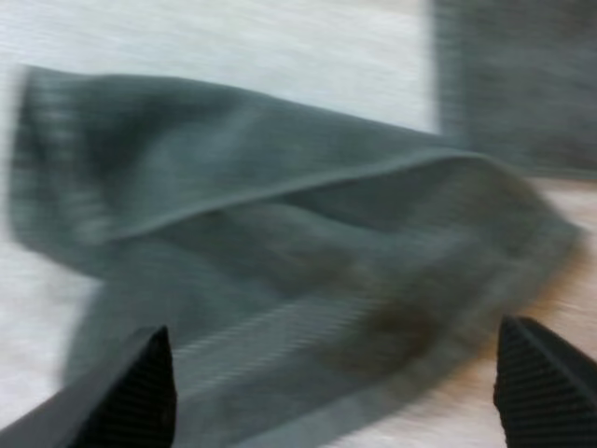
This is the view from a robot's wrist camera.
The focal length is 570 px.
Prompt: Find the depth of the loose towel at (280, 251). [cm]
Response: It's about 31.4 cm away.

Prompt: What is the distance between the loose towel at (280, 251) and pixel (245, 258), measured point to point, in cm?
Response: roughly 2.0 cm

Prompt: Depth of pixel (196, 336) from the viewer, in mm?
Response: Pixel (196, 336) sits about 314 mm away.

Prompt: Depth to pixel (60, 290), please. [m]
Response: Close to 0.332 m.

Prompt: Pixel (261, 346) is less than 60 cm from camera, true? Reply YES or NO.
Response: YES

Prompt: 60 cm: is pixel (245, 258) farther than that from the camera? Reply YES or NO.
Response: NO

